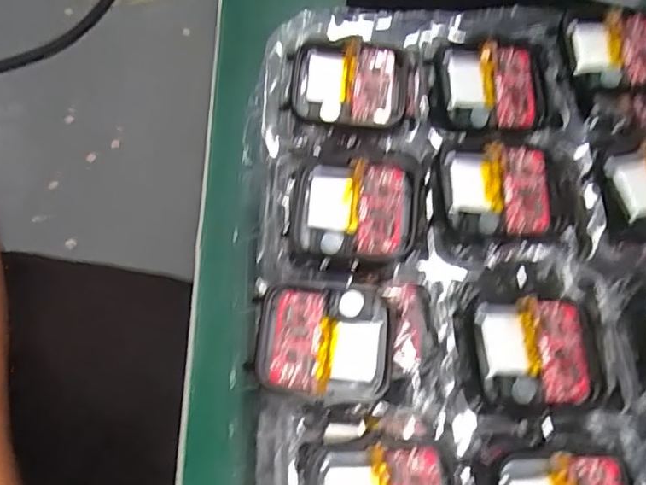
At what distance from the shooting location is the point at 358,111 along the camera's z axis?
210mm

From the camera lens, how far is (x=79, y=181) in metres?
0.975

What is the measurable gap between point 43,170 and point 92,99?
171 mm

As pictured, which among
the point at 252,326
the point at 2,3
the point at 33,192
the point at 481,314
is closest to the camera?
the point at 481,314

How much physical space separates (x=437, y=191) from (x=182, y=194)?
2.675 feet

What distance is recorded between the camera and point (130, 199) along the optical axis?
97.7 cm

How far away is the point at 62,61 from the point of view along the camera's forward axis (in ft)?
3.412

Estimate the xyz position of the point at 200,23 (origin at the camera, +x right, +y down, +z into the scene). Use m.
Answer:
(-0.219, -0.393, 0.992)

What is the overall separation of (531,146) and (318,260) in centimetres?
8.5

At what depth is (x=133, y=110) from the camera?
1038 mm

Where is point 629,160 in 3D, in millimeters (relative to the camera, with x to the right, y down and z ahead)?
(108, -29, 204)

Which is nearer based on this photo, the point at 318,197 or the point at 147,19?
the point at 318,197

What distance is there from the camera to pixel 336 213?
0.643ft

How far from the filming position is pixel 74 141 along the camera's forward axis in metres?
0.989

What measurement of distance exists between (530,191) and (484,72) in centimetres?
5.2

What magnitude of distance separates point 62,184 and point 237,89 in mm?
635

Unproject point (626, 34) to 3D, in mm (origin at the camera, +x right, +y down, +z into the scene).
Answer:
(116, -79, 220)

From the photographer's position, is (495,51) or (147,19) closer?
(495,51)

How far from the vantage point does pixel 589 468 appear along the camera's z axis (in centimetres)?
16.5

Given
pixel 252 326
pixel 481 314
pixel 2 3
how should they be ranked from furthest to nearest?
pixel 2 3
pixel 252 326
pixel 481 314

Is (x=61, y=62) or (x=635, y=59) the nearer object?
(x=635, y=59)

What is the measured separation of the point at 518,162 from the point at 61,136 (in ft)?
3.157

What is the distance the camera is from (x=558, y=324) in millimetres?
185
